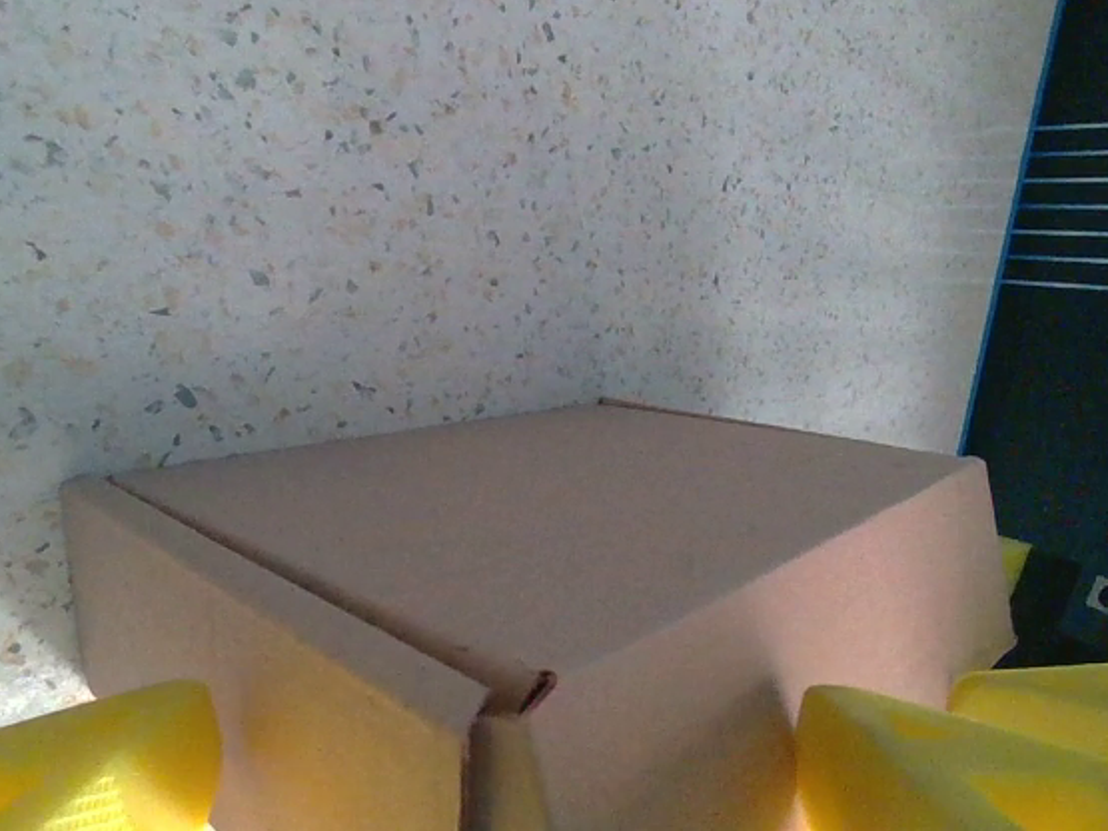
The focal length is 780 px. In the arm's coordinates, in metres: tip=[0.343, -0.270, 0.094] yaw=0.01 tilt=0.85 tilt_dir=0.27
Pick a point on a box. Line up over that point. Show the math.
Box: pixel (512, 654)
Where the gripper would land: (501, 724)
Gap right in the picture ≈ -0.011 m
Gap up in the picture ≈ 0.019 m
Picture right, in the arm's axes = (cos(yaw), sin(yaw)) = (cos(0.01), sin(0.01)) = (1.000, 0.010)
Picture up, in the arm's axes = (-sin(yaw), cos(yaw)) = (-0.010, 1.000)
Move = gap right × picture right + gap up × picture up = -0.011 × (1.000, 0.010) + 0.019 × (-0.010, 1.000) = (-0.011, 0.019) m
Target = tip + move = (0.343, -0.270) + (-0.011, 0.019) = (0.332, -0.251) m
Distance to move = √((-0.011)² + 0.019²) = 0.022 m
Lined up before moving (within 0.02 m)? 0.022 ≥ 0.02, so no
